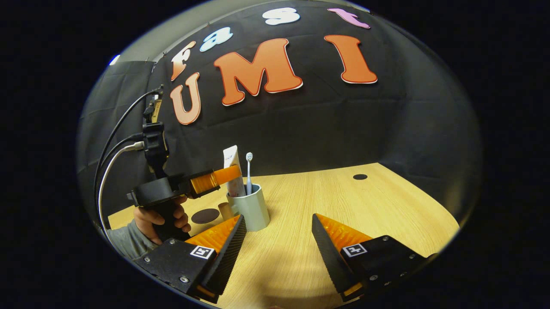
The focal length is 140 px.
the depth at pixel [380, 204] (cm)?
24.1
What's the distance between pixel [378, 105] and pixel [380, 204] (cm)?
40.5
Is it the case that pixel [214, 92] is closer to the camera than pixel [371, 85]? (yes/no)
No
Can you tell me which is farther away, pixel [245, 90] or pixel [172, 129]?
pixel [172, 129]
